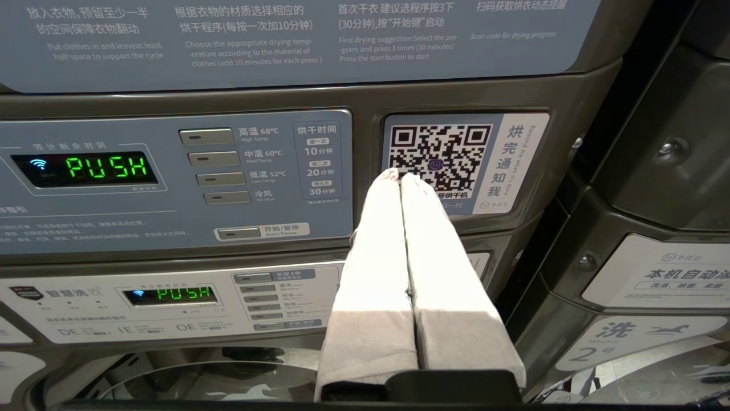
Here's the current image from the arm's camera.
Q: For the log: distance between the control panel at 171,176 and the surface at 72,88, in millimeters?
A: 61 millimetres.
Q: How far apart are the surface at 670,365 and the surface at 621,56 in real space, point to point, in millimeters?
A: 534 millimetres.
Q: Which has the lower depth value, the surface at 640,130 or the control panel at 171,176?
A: The control panel at 171,176.
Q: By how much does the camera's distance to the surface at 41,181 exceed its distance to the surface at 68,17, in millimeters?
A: 56 millimetres.
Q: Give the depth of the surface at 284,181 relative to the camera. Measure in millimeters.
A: 225 millimetres.
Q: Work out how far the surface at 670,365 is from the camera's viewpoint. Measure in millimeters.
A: 539 millimetres.
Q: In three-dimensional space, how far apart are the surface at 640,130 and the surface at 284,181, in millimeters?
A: 263 millimetres.
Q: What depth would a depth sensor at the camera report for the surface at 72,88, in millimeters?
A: 174 millimetres.
